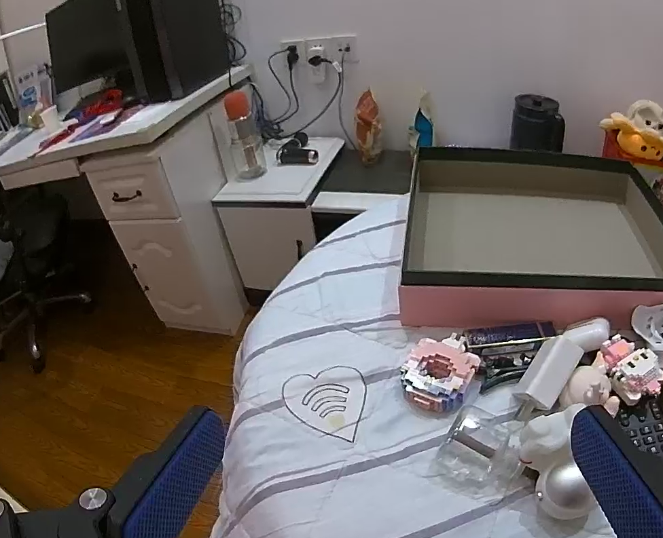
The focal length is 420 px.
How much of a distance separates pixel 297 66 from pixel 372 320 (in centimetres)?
112.1

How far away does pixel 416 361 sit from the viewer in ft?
0.973

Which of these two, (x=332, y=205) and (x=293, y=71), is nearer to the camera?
(x=332, y=205)

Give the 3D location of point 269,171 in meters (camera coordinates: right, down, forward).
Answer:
(-0.191, -0.292, 1.228)

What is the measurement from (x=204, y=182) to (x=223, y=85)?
307 millimetres

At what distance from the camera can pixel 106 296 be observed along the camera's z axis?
1641 millimetres

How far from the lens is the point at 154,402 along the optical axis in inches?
47.44

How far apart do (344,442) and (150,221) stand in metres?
0.985

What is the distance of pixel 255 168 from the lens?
120.4 cm

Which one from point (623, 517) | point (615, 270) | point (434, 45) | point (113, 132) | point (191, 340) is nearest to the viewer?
point (623, 517)

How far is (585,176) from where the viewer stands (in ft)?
1.459

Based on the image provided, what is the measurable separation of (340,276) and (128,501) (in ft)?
1.132

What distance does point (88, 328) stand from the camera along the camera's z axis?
1.511 m

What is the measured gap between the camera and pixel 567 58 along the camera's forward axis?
3.149 ft

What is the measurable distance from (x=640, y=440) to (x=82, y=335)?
1779 mm

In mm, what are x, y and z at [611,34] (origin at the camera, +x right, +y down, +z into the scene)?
(763, -696, 858)

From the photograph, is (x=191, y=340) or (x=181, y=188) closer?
(x=181, y=188)

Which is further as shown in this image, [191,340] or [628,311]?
[191,340]

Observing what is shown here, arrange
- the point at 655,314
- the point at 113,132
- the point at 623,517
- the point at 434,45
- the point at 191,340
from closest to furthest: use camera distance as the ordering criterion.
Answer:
the point at 623,517
the point at 655,314
the point at 113,132
the point at 434,45
the point at 191,340

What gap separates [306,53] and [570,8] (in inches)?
31.50

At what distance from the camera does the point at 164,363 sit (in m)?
1.315

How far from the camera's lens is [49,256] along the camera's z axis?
133.0cm

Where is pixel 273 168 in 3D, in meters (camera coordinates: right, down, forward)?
(-0.180, -0.303, 1.240)
